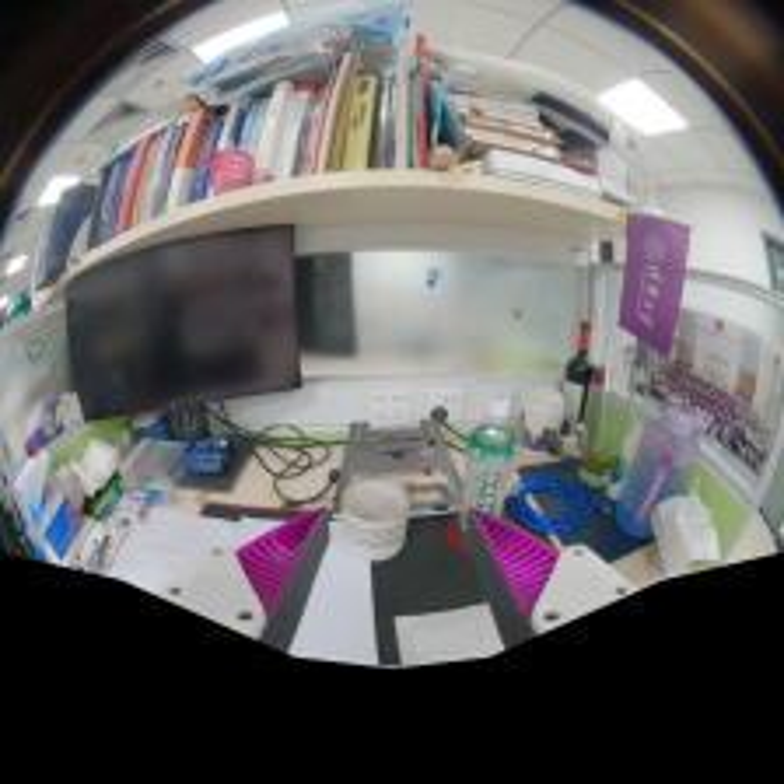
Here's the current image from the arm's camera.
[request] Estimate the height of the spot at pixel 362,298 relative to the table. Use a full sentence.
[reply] The spot at pixel 362,298 is 12.4 in above the table.
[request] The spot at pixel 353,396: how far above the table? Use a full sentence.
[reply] Relative to the table, the height of the spot at pixel 353,396 is 4.5 in.
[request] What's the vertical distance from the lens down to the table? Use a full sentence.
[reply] The lens's height over the table is 13.5 in.
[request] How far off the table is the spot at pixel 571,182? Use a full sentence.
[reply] Relative to the table, the height of the spot at pixel 571,182 is 20.0 in.
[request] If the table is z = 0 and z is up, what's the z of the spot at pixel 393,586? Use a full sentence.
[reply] The spot at pixel 393,586 is 0.0 in above the table.
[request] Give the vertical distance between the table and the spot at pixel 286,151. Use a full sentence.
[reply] Measured up from the table, the spot at pixel 286,151 is at 22.2 in.
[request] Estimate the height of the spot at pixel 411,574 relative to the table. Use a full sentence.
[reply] Measured up from the table, the spot at pixel 411,574 is at 0.0 in.
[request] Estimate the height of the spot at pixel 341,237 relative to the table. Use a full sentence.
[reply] Relative to the table, the height of the spot at pixel 341,237 is 17.5 in.
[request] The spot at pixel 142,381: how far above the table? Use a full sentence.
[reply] Measured up from the table, the spot at pixel 142,381 is at 8.6 in.
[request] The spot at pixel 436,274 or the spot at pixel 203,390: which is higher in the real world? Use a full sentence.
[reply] The one that's higher is the spot at pixel 436,274.
